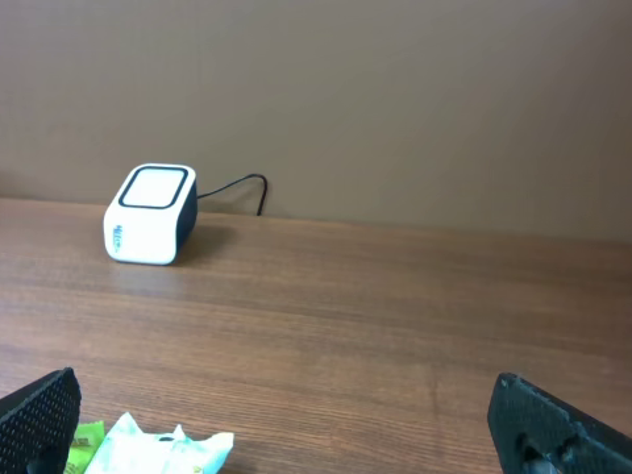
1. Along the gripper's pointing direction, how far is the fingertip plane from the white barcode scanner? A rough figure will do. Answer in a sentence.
The forward distance from the fingertips along the gripper's pointing direction to the white barcode scanner is 15 in.
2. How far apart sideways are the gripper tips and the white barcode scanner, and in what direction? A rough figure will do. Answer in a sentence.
The side-to-side move that centers the gripper on the white barcode scanner is 6 in to the left.
